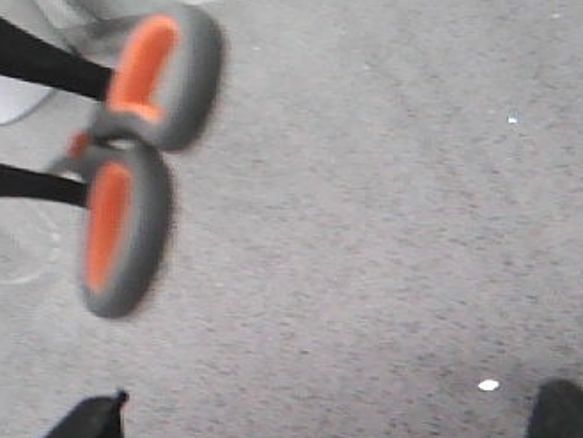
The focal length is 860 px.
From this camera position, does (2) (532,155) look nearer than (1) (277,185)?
Yes

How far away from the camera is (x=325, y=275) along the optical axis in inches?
21.73

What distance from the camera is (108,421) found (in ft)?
0.342

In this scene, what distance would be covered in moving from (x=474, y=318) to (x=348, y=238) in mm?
131

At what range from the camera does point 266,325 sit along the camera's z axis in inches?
21.63

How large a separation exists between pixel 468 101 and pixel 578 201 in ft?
0.484

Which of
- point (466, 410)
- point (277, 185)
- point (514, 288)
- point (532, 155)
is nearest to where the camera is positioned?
point (466, 410)

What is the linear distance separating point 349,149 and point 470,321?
8.60 inches

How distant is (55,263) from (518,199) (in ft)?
1.475

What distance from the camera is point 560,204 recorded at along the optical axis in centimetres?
47.5

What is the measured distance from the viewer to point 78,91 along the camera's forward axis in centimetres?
25.6

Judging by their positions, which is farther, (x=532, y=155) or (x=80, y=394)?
(x=80, y=394)

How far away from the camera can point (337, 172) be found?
627 millimetres

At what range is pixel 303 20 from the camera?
84.4 cm

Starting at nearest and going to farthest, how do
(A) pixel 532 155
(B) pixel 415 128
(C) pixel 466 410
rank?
(C) pixel 466 410, (A) pixel 532 155, (B) pixel 415 128

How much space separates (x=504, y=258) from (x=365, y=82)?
10.35 inches

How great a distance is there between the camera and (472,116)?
1.900 feet

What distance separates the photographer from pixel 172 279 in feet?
2.148

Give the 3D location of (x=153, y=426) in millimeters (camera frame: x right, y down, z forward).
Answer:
(-86, 129, 547)

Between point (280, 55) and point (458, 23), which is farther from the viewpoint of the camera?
point (280, 55)

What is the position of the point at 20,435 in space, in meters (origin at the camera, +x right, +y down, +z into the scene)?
(-0.192, 0.153, 0.629)

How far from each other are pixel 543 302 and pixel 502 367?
41mm

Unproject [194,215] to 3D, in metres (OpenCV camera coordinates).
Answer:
(-0.079, -0.003, 0.705)
